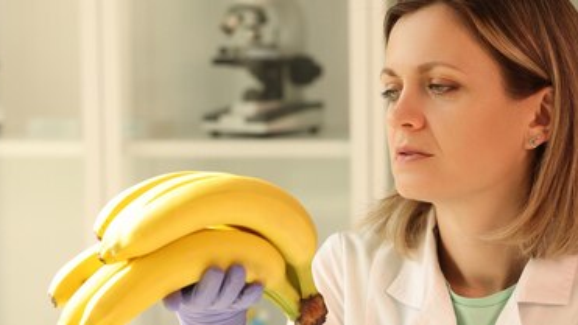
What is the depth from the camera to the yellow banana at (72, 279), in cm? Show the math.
Opposite edges: (49, 295), (98, 245)
True span parallel to the image plane ≈ 6.5 cm
Span in pixels = √((98 − 49)² + (295 − 245)²) = 70 px
Focal length ≈ 1340 px
Distance from the camera = focal length × true span / span in pixels = 1340 × 6.5 / 70 = 124.4 cm
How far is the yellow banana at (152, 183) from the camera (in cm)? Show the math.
Opposite edges: (98, 240), (212, 171)
True span parallel to the image plane ≈ 12.2 cm
Span in pixels = √((212 − 98)² + (240 − 171)²) = 133 px
Distance from the camera = focal length × true span / span in pixels = 1340 × 12.2 / 133 = 122.9 cm
